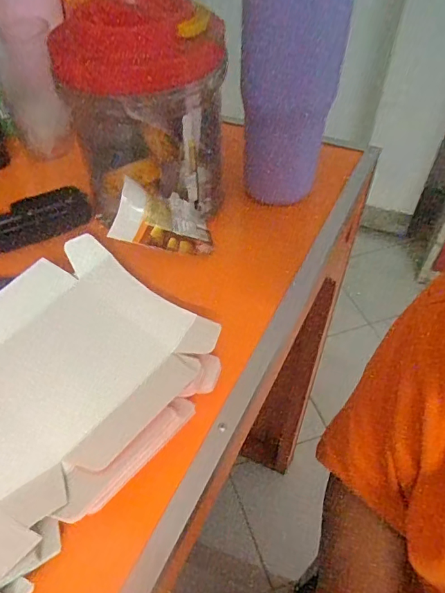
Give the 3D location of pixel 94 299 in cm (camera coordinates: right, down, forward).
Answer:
(-10.4, 0.4, 36.7)

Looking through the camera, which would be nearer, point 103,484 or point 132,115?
point 103,484

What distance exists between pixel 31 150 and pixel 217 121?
0.842ft

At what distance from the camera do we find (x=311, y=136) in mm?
571

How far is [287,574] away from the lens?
3.360ft

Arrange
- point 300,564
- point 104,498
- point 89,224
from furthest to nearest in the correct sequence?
point 300,564 → point 89,224 → point 104,498

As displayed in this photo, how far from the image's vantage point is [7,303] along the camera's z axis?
360mm

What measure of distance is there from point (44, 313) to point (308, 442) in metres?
0.986

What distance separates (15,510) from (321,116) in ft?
1.600

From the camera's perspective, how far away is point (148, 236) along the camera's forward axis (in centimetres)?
38.7

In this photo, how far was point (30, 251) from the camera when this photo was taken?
43.8cm

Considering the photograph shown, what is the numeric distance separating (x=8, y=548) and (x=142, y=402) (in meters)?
0.118

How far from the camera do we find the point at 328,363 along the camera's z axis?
141.4cm

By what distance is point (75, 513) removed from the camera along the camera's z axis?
254mm

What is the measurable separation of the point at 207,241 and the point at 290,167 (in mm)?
254

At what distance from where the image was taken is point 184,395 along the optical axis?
31.1 cm

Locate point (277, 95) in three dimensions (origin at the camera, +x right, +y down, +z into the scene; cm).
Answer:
(5.8, -21.5, 51.8)

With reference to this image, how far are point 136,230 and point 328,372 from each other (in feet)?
3.767

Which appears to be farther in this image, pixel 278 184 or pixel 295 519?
pixel 295 519

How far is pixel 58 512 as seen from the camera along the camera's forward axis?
25.4cm

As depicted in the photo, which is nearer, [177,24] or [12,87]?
[177,24]

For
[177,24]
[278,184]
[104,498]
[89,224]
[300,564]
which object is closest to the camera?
[104,498]

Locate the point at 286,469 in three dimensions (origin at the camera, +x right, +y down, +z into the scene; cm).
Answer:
(16.6, 45.2, 115.5)
